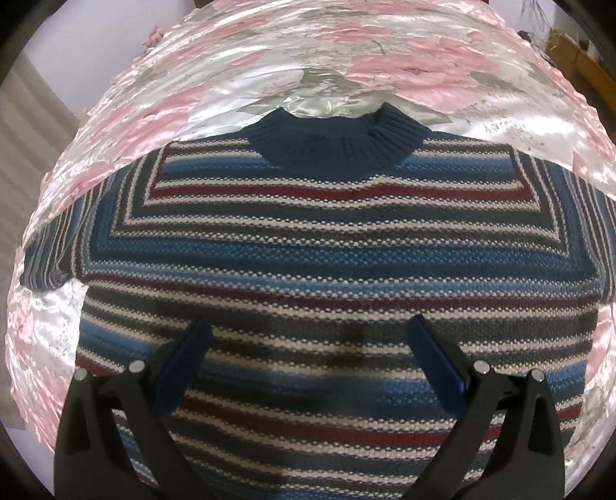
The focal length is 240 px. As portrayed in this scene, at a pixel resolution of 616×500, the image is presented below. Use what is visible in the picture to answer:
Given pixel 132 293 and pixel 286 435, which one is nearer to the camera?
pixel 286 435

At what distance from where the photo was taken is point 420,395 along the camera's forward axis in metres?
0.122

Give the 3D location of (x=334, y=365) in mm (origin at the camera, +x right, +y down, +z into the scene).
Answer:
(16, 74, 143)

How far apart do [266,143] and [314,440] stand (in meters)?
0.265

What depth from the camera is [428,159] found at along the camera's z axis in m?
0.193

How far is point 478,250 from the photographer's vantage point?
0.493 ft

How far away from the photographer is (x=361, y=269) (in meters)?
0.167

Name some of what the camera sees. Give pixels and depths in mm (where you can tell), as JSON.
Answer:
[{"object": "bed", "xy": [385, 50]}, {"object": "striped sweater", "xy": [308, 246], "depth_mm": 179}, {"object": "bedspread", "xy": [347, 58], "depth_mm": 295}]

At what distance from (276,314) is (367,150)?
169 mm

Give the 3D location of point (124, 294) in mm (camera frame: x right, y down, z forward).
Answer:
(-175, 40, 170)

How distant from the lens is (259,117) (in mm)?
245

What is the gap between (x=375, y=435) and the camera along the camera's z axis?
0.116 metres

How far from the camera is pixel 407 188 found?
0.610 ft

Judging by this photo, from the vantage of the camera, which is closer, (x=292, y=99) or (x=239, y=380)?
(x=239, y=380)

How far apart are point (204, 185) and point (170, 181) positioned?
0.160 ft

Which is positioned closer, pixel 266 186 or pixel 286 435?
pixel 286 435

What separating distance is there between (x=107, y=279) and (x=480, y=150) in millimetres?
411

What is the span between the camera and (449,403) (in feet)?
0.209
